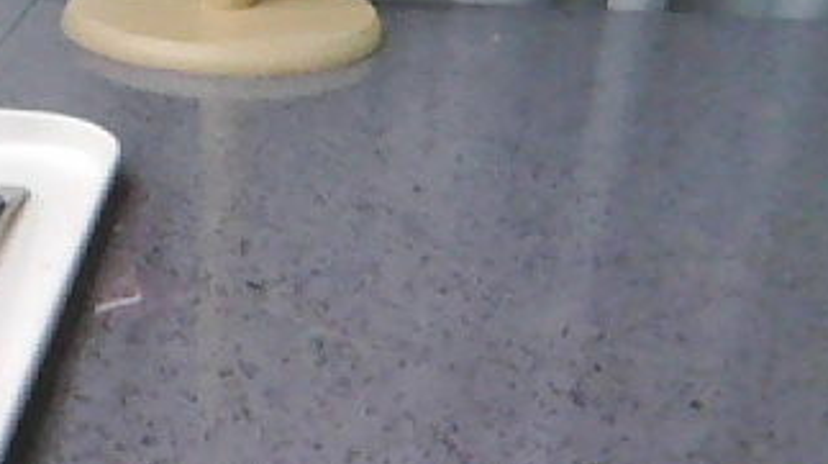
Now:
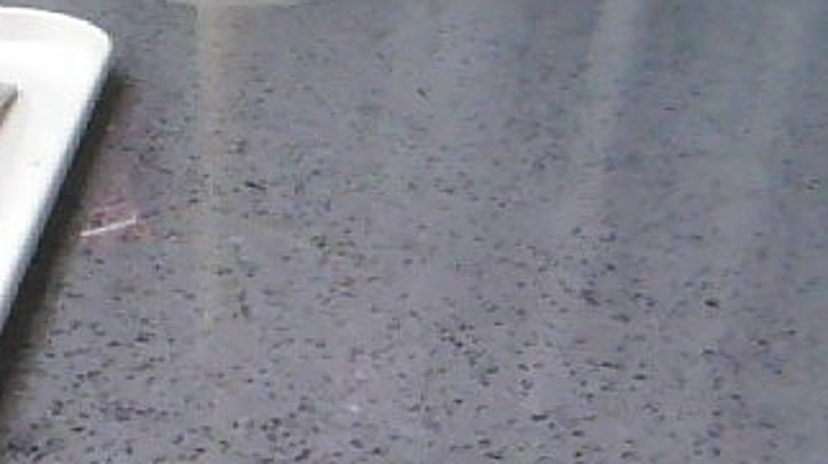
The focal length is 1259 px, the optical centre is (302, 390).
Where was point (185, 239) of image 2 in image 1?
[189, 341]
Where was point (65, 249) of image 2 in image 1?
[73, 352]
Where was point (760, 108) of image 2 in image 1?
[743, 206]
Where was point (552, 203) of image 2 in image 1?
[542, 303]
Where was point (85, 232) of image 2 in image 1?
[94, 332]
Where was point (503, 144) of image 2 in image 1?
[495, 243]
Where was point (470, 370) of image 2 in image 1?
out of view
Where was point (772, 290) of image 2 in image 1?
[753, 391]
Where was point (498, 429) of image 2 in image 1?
out of view
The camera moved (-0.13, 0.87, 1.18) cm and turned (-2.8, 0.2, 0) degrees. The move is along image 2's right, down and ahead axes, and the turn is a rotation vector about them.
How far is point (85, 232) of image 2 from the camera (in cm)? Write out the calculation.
In image 1: (94, 332)
Lens distortion: small
Without the rotation = (94, 332) rotated by (2.8, -0.2, 0) degrees = (89, 270)
Shift in y = 270 - 232 = 38 px
Pixels from centre = 270 - 390 = -120 px
Depth = (focal length * move down - pixels from centre * move ahead) / shift = (1259 * 0.87 - (-120) * 1.18) / 38 = (1095.33 - (-141.6)) / 38 = 1236.93 / 38 = 32.6 cm
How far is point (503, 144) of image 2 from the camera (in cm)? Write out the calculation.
In image 1: (495, 243)
Lens distortion: small
Without the rotation = (495, 243) rotated by (2.8, -0.2, 0) degrees = (492, 180)
Shift in y = 180 - 144 = 36 px
Pixels from centre = 180 - 390 = -210 px
Depth = (focal length * move down - pixels from centre * move ahead) / shift = (1259 * 0.87 - (-210) * 1.18) / 36 = (1095.33 - (-247.8)) / 36 = 1343.13 / 36 = 37.3 cm
